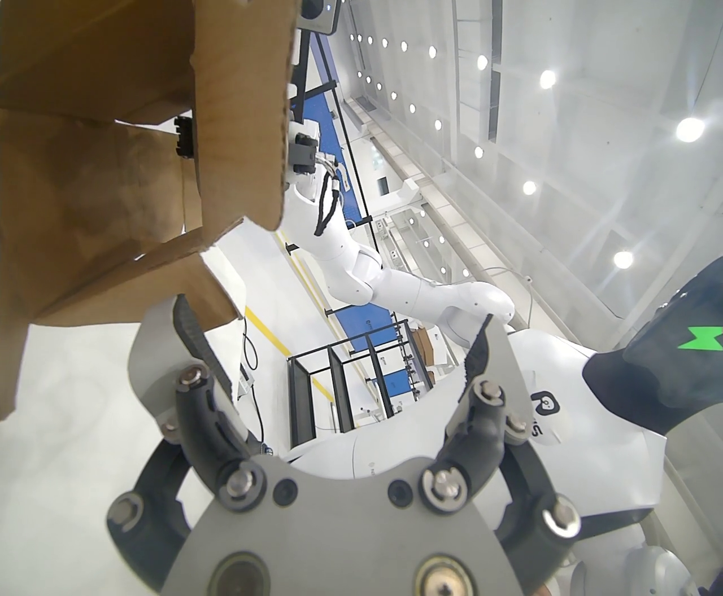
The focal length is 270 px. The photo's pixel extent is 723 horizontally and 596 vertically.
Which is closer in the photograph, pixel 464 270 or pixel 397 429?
pixel 397 429

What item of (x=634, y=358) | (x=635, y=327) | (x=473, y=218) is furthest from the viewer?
(x=473, y=218)

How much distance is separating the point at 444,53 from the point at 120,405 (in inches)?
226.95

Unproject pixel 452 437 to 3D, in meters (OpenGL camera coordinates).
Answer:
(0.029, -0.036, -0.071)

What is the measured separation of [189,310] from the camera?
0.10m

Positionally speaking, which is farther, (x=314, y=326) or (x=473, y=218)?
(x=473, y=218)

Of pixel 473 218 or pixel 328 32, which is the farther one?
pixel 473 218

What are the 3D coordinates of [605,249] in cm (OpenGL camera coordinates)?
(309.0, 63.6, -303.7)

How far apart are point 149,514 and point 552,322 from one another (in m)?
5.23

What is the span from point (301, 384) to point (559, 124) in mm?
3996

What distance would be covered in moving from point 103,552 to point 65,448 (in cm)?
9.7

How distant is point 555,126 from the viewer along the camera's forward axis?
2.98 m

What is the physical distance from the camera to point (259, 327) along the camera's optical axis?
2.05 m

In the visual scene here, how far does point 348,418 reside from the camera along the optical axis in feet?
6.69

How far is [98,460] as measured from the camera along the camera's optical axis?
0.775 feet

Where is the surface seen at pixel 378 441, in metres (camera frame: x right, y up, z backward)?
(0.061, -0.257, -0.496)

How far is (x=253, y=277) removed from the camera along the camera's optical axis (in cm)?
225.2

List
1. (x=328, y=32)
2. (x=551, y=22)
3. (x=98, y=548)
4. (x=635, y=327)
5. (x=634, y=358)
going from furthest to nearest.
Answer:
(x=635, y=327)
(x=551, y=22)
(x=634, y=358)
(x=98, y=548)
(x=328, y=32)

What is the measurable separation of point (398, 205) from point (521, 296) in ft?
10.08

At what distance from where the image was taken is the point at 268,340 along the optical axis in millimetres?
2106

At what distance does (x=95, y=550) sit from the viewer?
0.20 metres

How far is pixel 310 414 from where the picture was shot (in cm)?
224.0
